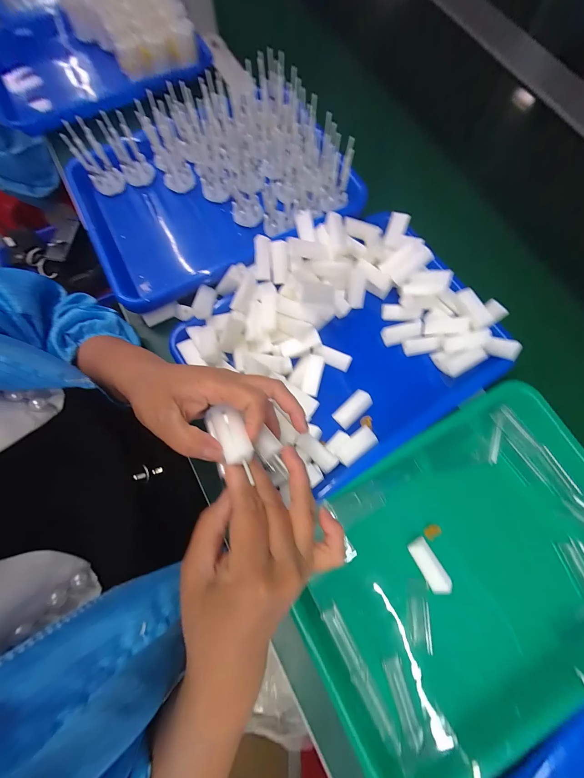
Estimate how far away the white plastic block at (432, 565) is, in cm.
27.5
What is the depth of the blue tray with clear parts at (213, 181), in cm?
35.9
